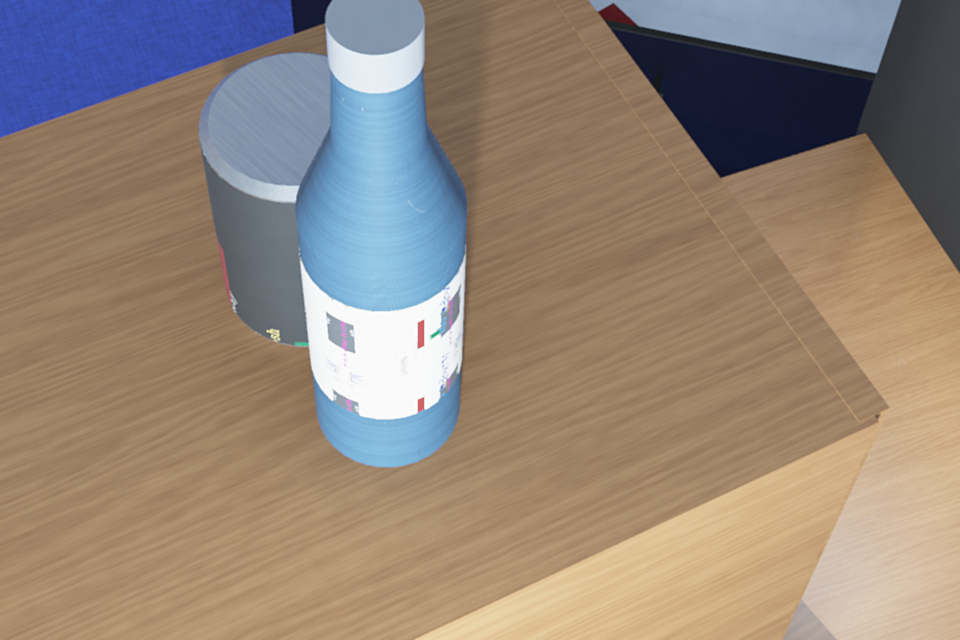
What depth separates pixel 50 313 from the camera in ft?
2.366

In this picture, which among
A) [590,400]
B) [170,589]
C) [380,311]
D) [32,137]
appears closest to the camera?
[380,311]

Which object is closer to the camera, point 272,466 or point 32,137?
point 272,466

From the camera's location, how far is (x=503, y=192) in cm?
76.4

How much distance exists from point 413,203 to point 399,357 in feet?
0.260

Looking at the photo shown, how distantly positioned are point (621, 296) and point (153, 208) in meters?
0.213

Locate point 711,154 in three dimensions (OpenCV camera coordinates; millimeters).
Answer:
(296, -212, 2146)

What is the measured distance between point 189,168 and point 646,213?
0.209 metres

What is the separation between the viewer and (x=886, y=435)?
134.8 centimetres

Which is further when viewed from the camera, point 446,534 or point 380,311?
point 446,534

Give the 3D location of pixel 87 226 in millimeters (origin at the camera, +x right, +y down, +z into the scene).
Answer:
(-175, -42, 747)

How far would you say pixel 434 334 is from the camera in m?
0.614

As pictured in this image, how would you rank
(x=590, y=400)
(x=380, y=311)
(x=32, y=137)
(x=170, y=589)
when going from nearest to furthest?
1. (x=380, y=311)
2. (x=170, y=589)
3. (x=590, y=400)
4. (x=32, y=137)

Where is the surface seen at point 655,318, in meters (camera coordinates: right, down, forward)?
(0.076, -0.001, 0.729)

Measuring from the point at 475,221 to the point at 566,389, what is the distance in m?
0.095

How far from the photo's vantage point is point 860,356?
1.389m

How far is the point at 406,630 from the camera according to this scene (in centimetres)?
64.7

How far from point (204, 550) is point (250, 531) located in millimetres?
19

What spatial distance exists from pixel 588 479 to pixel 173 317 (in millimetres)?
192

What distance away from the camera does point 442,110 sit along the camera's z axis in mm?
789

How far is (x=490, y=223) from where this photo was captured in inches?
29.69

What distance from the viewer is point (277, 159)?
63.1 cm
